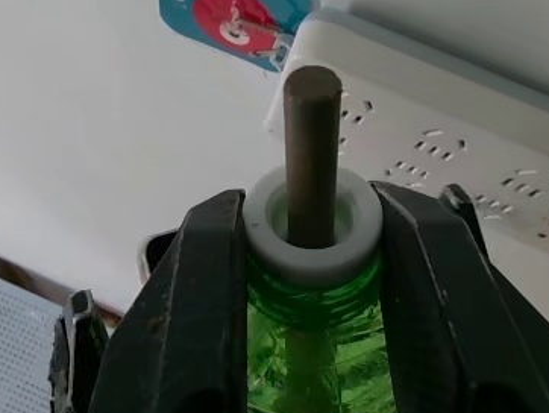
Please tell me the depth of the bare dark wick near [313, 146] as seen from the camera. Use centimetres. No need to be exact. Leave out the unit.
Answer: 8
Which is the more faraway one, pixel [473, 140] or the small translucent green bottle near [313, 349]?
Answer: pixel [473, 140]
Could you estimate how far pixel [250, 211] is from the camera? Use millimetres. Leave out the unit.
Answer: 88
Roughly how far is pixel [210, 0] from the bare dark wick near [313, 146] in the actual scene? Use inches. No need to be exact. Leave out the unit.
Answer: 8
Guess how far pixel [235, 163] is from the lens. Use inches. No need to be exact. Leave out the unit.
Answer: 17
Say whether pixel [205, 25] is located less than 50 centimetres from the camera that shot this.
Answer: Yes
